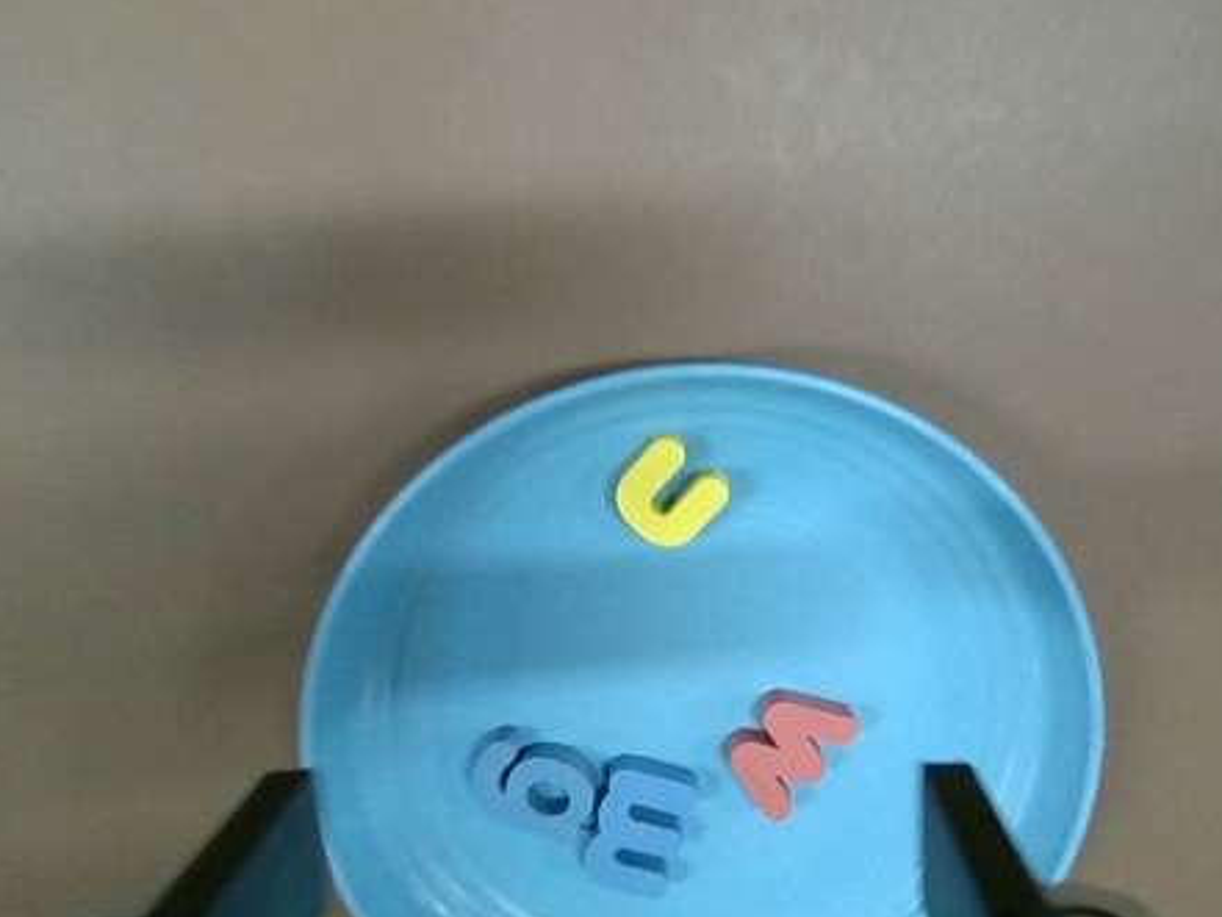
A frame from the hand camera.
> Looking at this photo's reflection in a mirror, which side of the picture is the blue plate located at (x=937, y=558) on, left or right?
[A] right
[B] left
[B] left
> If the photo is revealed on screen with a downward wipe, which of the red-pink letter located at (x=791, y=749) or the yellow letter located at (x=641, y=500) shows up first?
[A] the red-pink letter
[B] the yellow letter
[B] the yellow letter
